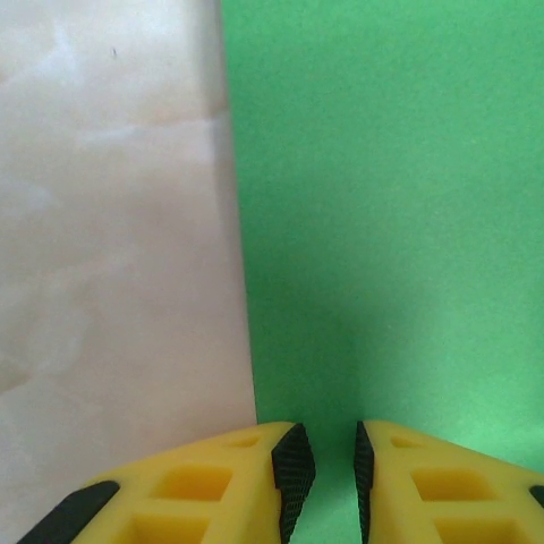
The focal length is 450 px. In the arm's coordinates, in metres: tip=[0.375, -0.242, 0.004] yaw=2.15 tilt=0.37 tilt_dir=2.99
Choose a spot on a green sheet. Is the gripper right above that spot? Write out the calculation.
Green sheet: at (464, 193)
Going straight down, the gripper lands at: (322, 438)
Error right in the picture ≈ 0.023 m
Error up in the picture ≈ 0.051 m
Picture right, in the arm's axes = (cos(yaw), sin(yaw)) = (cos(2.15), sin(2.15)) = (-0.547, 0.837)
Picture up, in the arm's axes = (-sin(yaw), cos(yaw)) = (-0.837, -0.547)
Move = error right × picture right + error up × picture up = 0.023 × (-0.547, 0.837) + 0.051 × (-0.837, -0.547) = (-0.055, -0.009) m
Target = tip + move = (0.375, -0.242) + (-0.055, -0.009) = (0.320, -0.251) m
Length of the move = √((-0.055)² + (-0.009)²) = 0.056 m
Lined up (within 0.02 m)? 0.056 ≥ 0.02, so no
